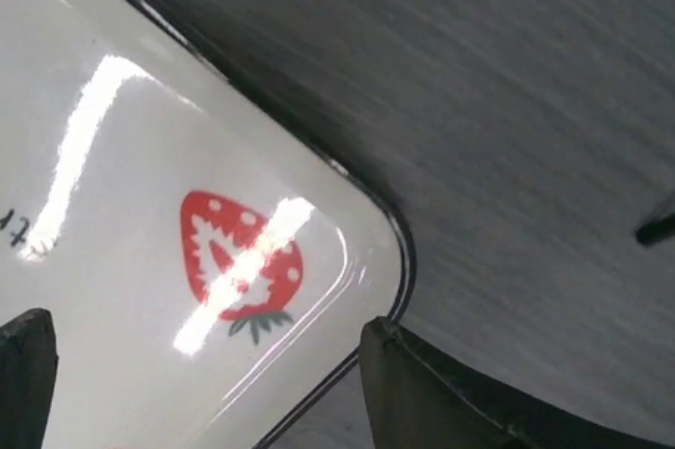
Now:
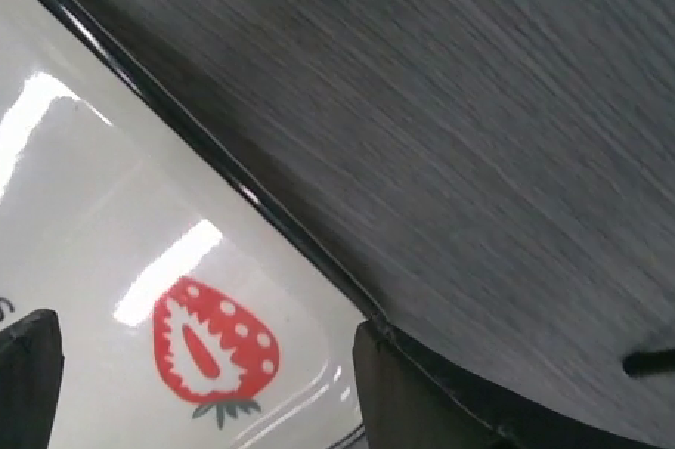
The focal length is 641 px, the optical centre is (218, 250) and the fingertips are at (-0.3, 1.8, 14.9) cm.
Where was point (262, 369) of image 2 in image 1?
[288, 278]
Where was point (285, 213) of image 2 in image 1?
[297, 124]
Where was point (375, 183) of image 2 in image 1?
[369, 81]
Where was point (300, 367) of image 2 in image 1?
[323, 271]
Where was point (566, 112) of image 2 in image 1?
out of view
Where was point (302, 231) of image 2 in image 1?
[314, 139]
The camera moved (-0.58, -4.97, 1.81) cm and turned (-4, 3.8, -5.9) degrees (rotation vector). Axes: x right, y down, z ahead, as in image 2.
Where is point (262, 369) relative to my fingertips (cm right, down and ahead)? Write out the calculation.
Same point in image 1: (288, 278)
Lens distortion: small
With the camera's turn undone = (288, 278) rotated by (4, -3.8, 5.9) degrees = (244, 238)
Shift in y = 238 - 369 = -131 px
Pixels from centre = 238 - 250 = -12 px
Depth = (focal length * move down - pixels from centre * move ahead) / shift = (641 * (-4.97) - (-12) * 1.81) / (-131) = (-3185.77 - (-21.72)) / (-131) = -3164.05 / (-131) = 24.2 cm
Right of the camera = (x - centre x) * depth / focal length = (262 - 218) * 24.2 / 641 = 1.7 cm
Down from the camera = (y - centre y) * depth / focal length = (369 - 250) * 24.2 / 641 = 4.5 cm
From the fingertips = (right, down, depth) - fingertips = (1.7, 4.5, 24.2) - (-0.3, 1.8, 14.9) = (2.0, 2.7, 9.3) cm
Would the fingertips close on that exact spot? no
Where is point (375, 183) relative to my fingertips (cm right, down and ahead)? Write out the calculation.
Same point in image 1: (369, 81)
Lens distortion: small
With the camera's turn undone = (369, 81) rotated by (4, -3.8, 5.9) degrees = (346, 50)
Shift in y = 50 - 183 = -133 px
Pixels from centre = 50 - 250 = -200 px
Depth = (focal length * move down - pixels from centre * move ahead) / shift = (641 * (-4.97) - (-200) * 1.81) / (-133) = (-3185.77 - (-362)) / (-133) = -2823.77 / (-133) = 21.2 cm
Right of the camera = (x - centre x) * depth / focal length = (375 - 218) * 21.2 / 641 = 5.2 cm
Down from the camera = (y - centre y) * depth / focal length = (183 - 250) * 21.2 / 641 = -2.2 cm
From the fingertips = (right, down, depth) - fingertips = (5.2, -2.2, 21.2) - (-0.3, 1.8, 14.9) = (5.5, -4.0, 6.3) cm
Would the fingertips close on that exact spot? no
